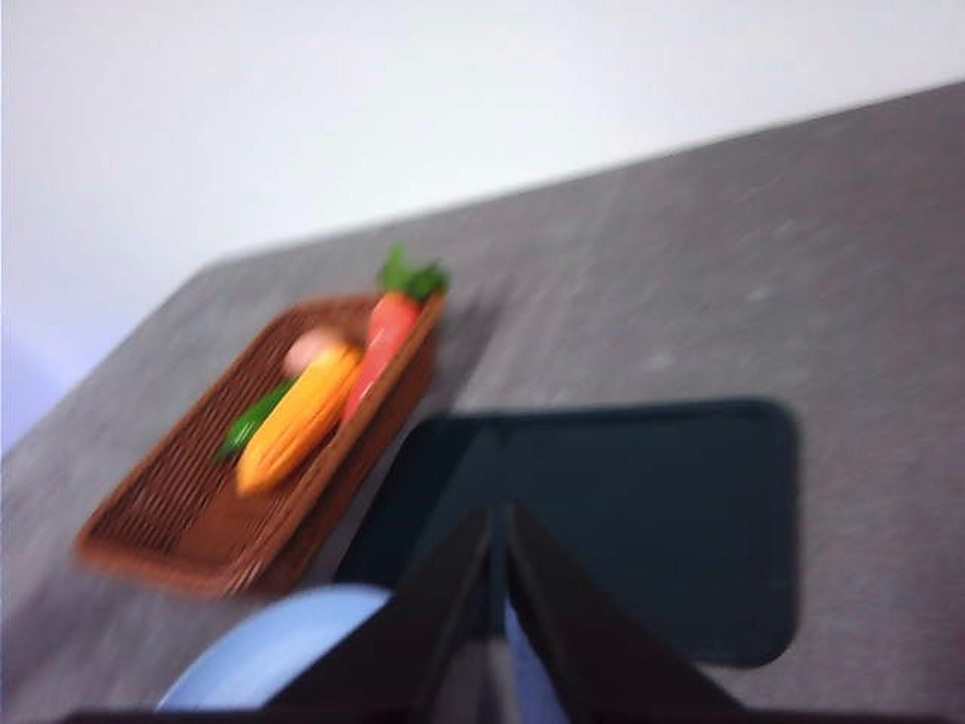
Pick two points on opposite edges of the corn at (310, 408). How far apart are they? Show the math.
True size: about 14.0 cm
Edge pixels: (241, 496), (357, 351)
Size in pixels = sqrt((357 - 241)^2 + (496 - 351)^2) = 186 px
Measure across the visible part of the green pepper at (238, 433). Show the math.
True size: about 8.4 cm
Edge pixels: (217, 461), (277, 385)
Size in pixels = sqrt((277 - 217)^2 + (461 - 385)^2) = 97 px
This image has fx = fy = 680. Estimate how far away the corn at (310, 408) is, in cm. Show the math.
Distance = focal length * true size / size in pixels = 680 * 14.0 / 186 = 51.2 cm
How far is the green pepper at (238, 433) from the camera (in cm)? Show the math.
Distance = focal length * true size / size in pixels = 680 * 8.4 / 97 = 58.9 cm
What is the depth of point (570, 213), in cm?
70.4
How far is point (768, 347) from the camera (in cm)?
44.2
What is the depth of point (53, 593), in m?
0.556
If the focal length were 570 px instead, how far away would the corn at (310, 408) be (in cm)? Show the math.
Distance = focal length * true size / size in pixels = 570 * 14.0 / 186 = 42.9 cm
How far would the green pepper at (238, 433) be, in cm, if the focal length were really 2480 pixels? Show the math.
Distance = focal length * true size / size in pixels = 2480 * 8.4 / 97 = 214.8 cm
